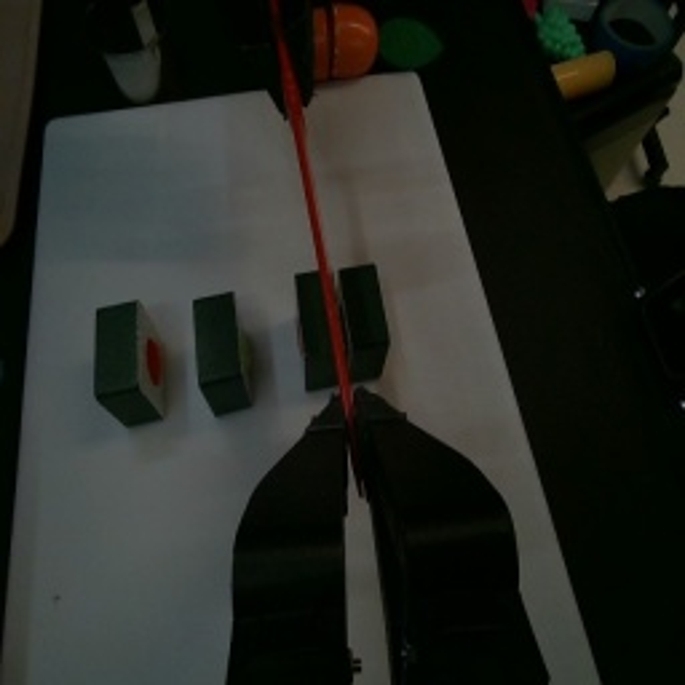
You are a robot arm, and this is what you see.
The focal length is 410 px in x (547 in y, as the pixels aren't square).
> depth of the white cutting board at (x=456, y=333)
9.3 inches
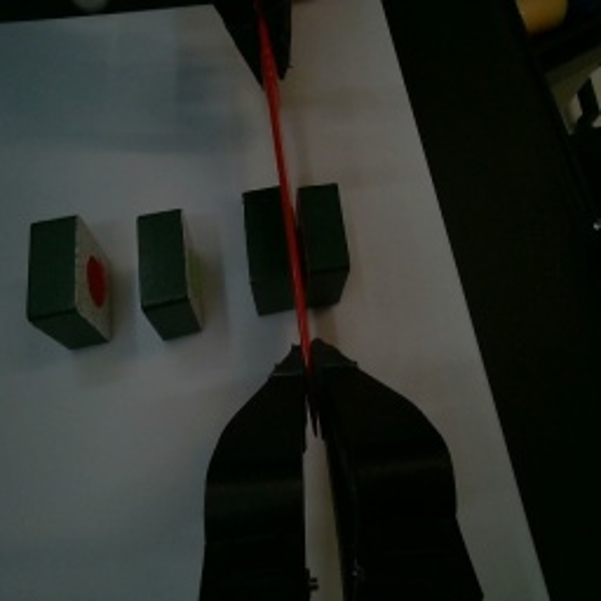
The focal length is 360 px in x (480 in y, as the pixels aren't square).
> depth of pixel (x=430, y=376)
7.2 inches
